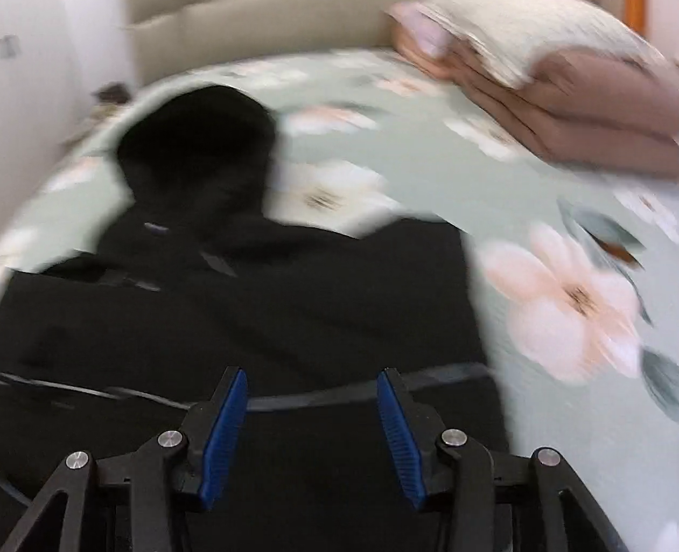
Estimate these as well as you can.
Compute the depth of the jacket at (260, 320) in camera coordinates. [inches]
9.9 in
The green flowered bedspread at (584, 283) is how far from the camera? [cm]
31.2 cm
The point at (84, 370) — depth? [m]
0.203 m
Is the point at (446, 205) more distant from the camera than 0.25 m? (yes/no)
Yes
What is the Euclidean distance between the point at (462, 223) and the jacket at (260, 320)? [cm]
27.2 cm
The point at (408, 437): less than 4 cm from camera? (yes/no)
No
